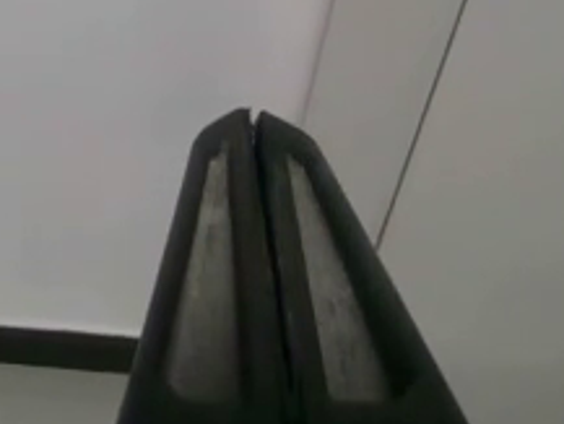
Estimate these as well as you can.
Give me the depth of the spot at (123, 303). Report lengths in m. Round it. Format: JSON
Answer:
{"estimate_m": 0.96}
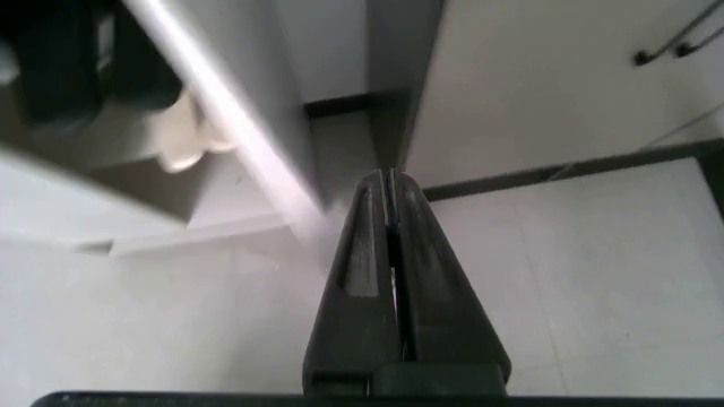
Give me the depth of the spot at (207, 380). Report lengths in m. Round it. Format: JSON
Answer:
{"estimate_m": 0.81}
